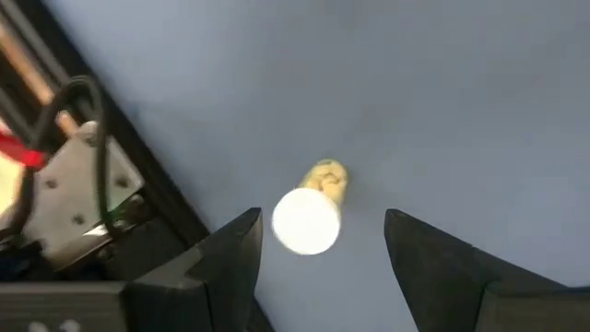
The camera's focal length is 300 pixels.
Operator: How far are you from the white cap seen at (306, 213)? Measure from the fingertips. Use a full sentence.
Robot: The white cap seen at (306, 213) is located 0.4 inches from the end effector's fingertips.
